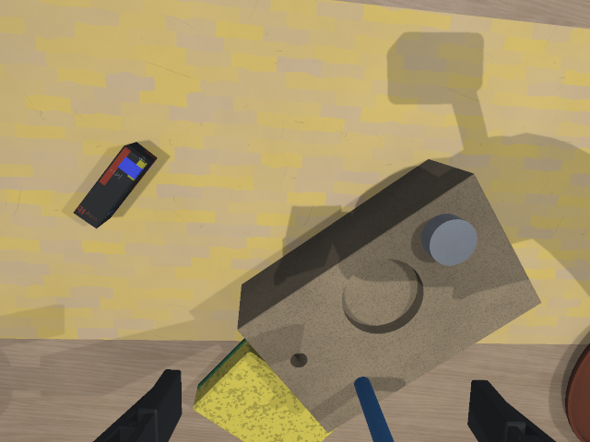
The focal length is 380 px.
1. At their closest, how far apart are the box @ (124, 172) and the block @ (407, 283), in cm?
10
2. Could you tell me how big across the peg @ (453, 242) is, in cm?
3
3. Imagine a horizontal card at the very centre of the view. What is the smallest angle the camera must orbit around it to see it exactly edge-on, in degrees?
72
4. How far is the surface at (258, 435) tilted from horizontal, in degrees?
0
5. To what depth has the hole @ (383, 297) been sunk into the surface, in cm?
1
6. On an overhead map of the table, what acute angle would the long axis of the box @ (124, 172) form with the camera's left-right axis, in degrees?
49
